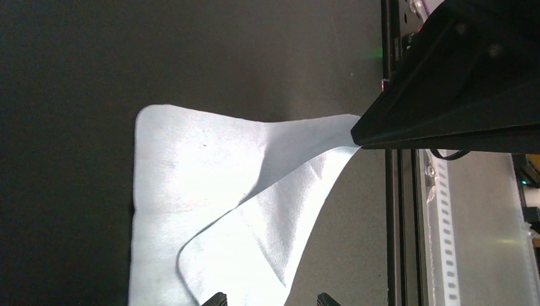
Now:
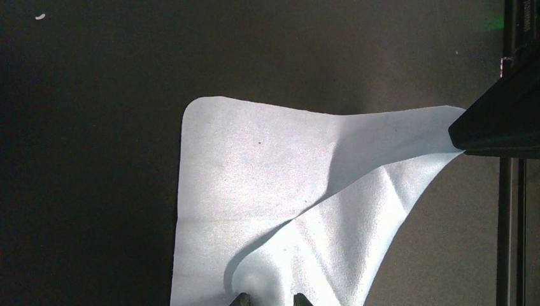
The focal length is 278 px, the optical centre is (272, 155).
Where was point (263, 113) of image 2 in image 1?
[205, 120]
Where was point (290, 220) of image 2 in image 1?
[232, 209]
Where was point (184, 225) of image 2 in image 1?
[141, 217]
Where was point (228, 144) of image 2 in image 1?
[177, 146]
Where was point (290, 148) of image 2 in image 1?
[229, 149]
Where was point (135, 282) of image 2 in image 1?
[97, 272]
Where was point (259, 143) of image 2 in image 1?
[204, 146]
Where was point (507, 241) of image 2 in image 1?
[392, 218]
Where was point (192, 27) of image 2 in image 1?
[140, 43]
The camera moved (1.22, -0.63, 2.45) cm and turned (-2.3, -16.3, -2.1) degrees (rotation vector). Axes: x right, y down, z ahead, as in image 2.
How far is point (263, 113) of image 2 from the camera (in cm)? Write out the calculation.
Same point in image 1: (205, 120)
Lens distortion: small
Corrected for the turn = (205, 120) rotated by (2.3, 16.3, 2.1) degrees = (287, 109)
Parallax in x = 287 - 263 = 24 px
Pixels from centre = 287 - 272 = 15 px
Depth = (focal length * move right - pixels from centre * move ahead) / parallax = (278 * 1.22 - 15 * 2.45) / 24 = (339.16 - 36.75) / 24 = 302.41 / 24 = 12.6 cm
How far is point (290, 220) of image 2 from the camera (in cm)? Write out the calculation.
Same point in image 1: (232, 209)
Lens distortion: small
Corrected for the turn = (232, 209) rotated by (2.3, 16.3, 2.1) degrees = (310, 197)
Parallax in y = 197 - 220 = -23 px
Pixels from centre = 197 - 155 = 42 px
Depth = (focal length * move down - pixels from centre * move ahead) / parallax = (278 * (-0.63) - 42 * 2.45) / (-23) = (-175.14 - 102.9) / (-23) = -278.04 / (-23) = 12.1 cm
